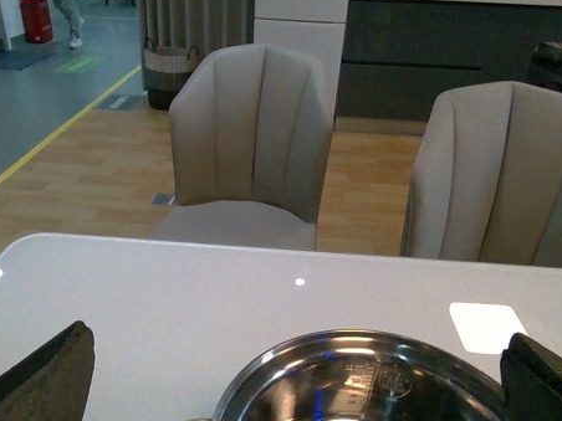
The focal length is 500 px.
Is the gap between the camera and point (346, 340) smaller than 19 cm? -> no
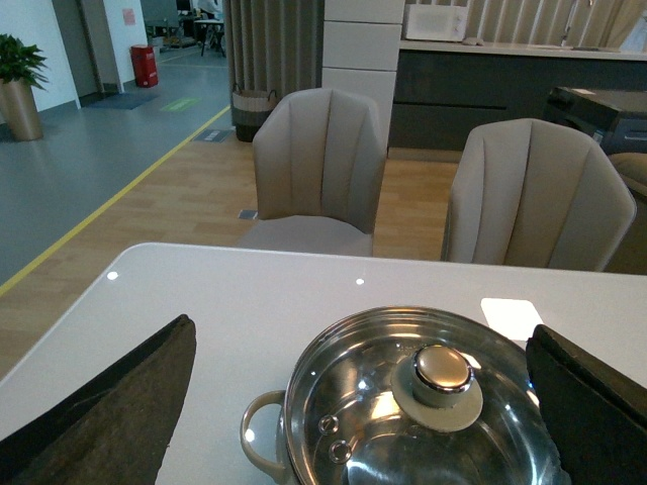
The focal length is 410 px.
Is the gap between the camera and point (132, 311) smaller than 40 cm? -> no
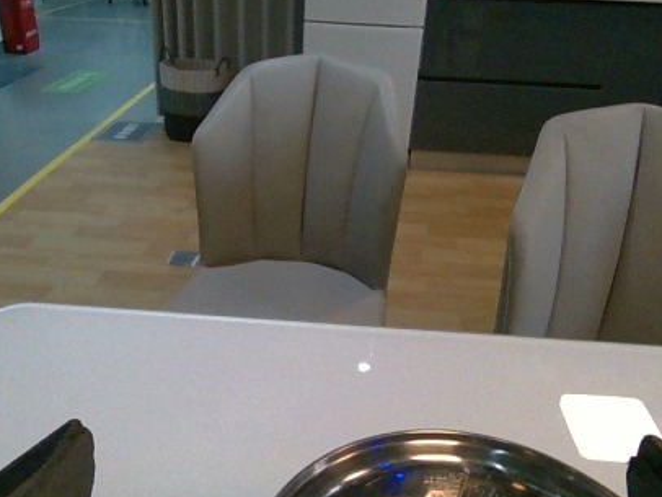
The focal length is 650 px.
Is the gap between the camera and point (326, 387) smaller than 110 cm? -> yes
